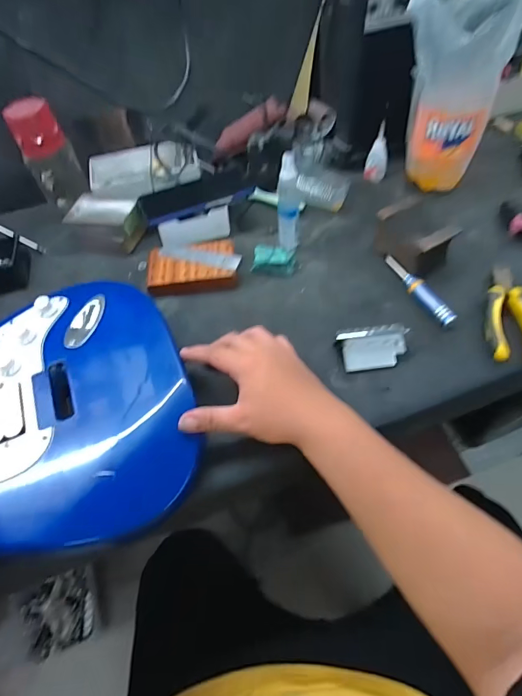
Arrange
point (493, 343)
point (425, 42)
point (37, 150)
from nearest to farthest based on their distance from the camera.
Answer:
point (493, 343), point (425, 42), point (37, 150)

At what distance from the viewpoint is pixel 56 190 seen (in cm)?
64.1

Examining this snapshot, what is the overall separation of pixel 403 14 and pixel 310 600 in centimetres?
113.9

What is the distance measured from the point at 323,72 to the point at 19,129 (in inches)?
18.71

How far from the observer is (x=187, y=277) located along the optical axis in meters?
0.555

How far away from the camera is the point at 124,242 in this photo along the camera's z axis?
1.983ft

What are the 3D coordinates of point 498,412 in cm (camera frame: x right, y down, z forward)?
(59.6, 16.3, 102.1)

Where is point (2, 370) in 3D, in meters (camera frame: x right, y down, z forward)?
(-0.278, 0.024, 0.438)

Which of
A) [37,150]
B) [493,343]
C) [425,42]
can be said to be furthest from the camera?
[37,150]

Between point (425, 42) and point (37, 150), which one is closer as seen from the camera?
point (425, 42)

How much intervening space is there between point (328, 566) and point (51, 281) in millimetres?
876

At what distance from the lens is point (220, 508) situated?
3.444 ft

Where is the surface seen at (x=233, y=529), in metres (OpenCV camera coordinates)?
(-0.071, 0.466, 1.044)

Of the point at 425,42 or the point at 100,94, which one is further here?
the point at 100,94

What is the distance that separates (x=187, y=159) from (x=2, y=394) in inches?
18.74

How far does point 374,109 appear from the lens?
2.044 ft

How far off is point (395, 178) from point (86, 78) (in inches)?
20.21

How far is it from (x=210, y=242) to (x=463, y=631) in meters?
0.518

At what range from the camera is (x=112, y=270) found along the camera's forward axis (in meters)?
0.609

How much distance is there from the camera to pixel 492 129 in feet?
2.474

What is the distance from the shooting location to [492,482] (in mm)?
1433

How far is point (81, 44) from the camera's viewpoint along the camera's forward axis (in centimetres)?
57.8
